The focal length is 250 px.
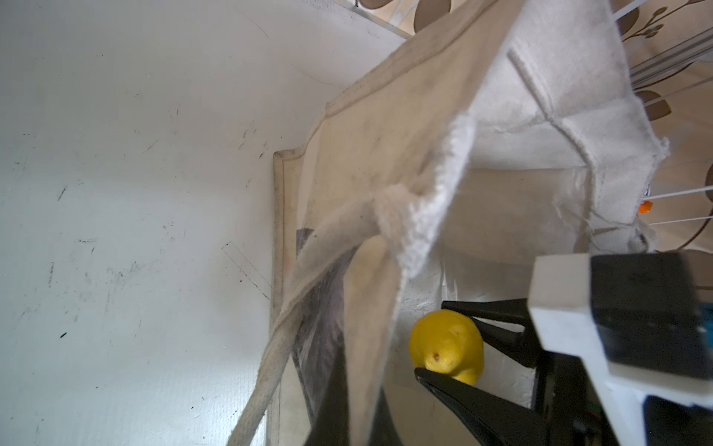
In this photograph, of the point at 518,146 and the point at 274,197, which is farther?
the point at 274,197

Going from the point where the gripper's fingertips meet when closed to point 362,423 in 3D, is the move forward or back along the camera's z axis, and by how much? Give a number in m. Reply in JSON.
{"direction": "back", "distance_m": 0.034}

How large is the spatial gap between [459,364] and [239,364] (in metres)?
0.23

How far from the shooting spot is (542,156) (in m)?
0.16

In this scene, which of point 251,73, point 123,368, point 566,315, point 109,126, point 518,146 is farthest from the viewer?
point 251,73

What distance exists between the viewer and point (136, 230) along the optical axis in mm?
250

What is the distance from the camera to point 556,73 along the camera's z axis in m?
0.10

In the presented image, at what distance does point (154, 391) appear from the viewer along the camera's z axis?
0.781 feet

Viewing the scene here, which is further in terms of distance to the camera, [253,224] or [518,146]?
[253,224]

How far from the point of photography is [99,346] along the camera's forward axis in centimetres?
22.6

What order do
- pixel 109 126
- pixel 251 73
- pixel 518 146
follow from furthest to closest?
pixel 251 73 > pixel 109 126 > pixel 518 146

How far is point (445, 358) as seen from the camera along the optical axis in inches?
6.28

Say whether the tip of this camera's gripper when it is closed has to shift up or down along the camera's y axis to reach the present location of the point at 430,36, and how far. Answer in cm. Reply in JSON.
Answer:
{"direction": "up", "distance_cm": 11.7}

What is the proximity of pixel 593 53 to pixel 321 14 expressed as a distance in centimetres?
41.7

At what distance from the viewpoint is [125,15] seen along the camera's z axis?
27.6cm

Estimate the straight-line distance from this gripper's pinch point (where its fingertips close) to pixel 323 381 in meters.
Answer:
0.02

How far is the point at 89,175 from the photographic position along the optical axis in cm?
24.0

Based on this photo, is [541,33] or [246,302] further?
[246,302]

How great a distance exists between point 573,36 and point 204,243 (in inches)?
12.67

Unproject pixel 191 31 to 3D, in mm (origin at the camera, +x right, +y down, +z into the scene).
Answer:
(-201, -221, 306)

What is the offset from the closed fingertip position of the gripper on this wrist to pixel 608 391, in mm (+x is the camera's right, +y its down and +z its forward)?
(103, 13, 5)

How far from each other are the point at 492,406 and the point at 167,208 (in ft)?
1.06

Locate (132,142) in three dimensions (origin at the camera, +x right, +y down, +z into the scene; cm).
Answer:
(-23.4, -7.9, 26.0)

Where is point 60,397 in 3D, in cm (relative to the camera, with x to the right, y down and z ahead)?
(-25.0, 13.9, 21.0)

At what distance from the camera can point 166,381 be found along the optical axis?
243 millimetres

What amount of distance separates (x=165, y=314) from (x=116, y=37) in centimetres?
28.3

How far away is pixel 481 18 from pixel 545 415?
0.20 metres
